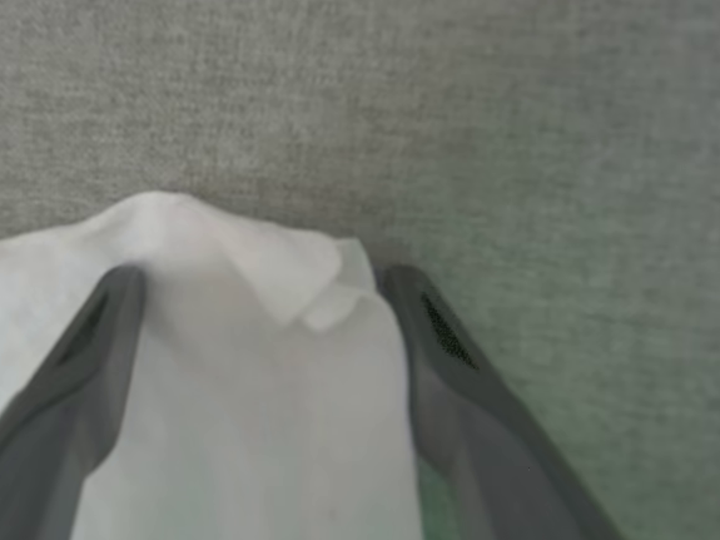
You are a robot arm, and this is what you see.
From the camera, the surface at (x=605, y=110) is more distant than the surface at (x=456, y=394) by 2.5 cm.
